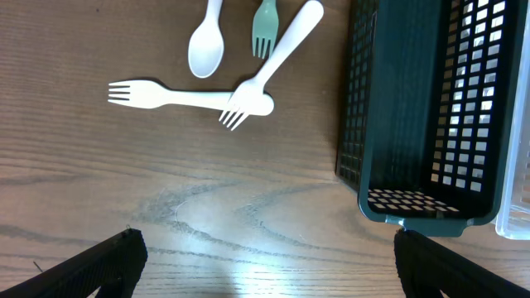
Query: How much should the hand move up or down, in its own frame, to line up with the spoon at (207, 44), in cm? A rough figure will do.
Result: up by 5
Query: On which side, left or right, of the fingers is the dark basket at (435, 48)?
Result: right
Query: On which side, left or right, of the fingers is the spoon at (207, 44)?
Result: left
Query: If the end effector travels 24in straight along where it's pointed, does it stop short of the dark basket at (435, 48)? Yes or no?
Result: no
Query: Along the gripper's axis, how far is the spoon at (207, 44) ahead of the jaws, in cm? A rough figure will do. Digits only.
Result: 21
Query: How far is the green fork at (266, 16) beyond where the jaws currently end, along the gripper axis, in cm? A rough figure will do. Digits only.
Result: 23
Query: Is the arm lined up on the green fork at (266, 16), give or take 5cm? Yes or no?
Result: no
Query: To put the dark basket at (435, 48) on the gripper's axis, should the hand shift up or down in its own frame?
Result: up
